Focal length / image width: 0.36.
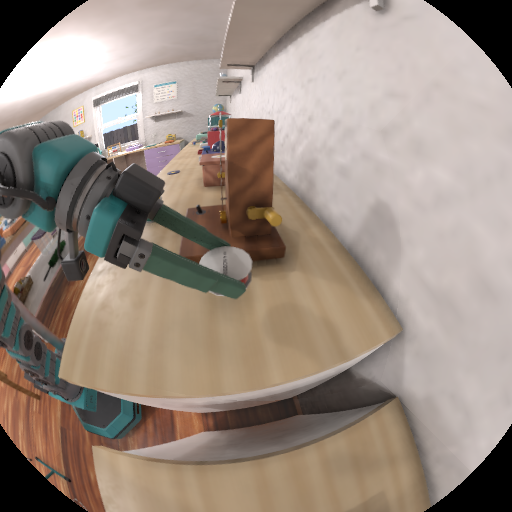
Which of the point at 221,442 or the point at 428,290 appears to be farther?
the point at 221,442

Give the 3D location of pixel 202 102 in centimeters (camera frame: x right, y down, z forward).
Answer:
(-90.2, -258.7, 226.2)

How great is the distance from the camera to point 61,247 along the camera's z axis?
1063 mm

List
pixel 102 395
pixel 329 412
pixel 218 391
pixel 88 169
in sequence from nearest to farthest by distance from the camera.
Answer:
pixel 88 169 < pixel 218 391 < pixel 329 412 < pixel 102 395

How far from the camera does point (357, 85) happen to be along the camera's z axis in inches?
7.44

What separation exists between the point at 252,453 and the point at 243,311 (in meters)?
0.245

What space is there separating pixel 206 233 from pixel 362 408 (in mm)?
445

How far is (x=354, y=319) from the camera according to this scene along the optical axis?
0.218 m

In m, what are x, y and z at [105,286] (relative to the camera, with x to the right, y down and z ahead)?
(-0.251, 0.051, 0.233)

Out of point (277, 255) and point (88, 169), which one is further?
point (277, 255)

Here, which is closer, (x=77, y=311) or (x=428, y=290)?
(x=428, y=290)

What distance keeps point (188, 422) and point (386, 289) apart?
3.219 feet

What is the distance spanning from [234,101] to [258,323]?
2204mm

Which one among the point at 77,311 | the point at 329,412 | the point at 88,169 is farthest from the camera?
the point at 329,412

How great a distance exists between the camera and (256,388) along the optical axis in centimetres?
15.9

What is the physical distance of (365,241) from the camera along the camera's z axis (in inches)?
11.12

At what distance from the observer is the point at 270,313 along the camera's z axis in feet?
0.742

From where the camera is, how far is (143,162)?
2.675 meters

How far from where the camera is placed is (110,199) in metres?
0.097

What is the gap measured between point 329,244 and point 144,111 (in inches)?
143.10

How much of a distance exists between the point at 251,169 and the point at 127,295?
0.868 feet

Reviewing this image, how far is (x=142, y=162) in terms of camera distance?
2.668 meters

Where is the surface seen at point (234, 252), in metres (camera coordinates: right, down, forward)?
(-0.025, -0.004, 0.215)
